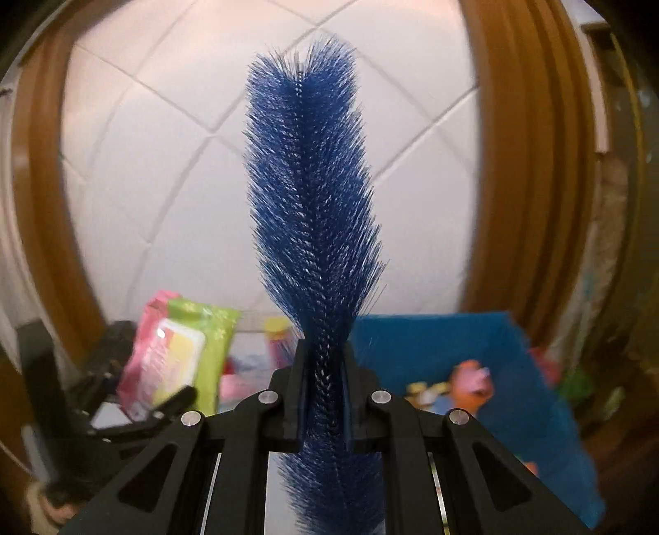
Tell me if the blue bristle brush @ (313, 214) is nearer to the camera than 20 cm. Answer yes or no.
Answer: yes
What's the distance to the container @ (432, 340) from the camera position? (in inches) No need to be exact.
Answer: ~22 in
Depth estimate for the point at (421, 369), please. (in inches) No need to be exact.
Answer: ~24 in
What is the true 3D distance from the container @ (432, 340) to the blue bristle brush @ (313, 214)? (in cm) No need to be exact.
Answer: ~57 cm
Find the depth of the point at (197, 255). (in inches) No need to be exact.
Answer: ~28 in
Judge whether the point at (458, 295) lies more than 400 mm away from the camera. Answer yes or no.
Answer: yes
